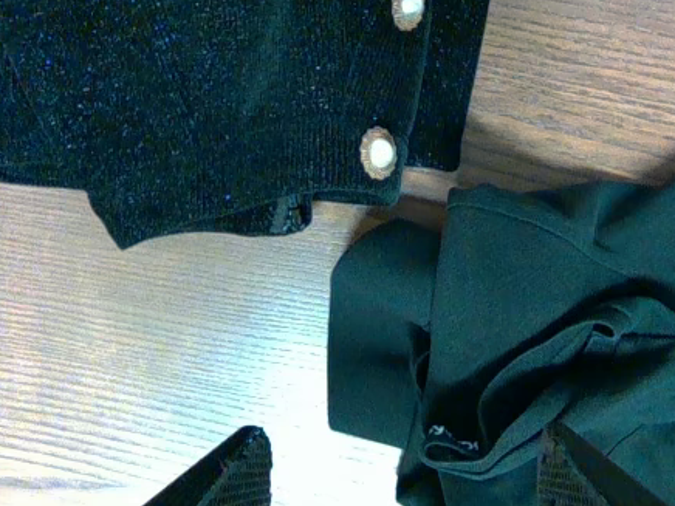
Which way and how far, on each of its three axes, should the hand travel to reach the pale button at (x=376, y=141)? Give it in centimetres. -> 0.7 cm to the left; 2.5 cm up; 15.9 cm forward.
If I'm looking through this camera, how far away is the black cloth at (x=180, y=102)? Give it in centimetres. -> 24.9 cm.
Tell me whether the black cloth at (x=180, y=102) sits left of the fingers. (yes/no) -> Yes.
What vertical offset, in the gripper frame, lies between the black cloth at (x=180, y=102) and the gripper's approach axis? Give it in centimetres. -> 3.8 cm up.
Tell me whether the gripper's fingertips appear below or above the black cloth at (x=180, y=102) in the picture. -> Below.
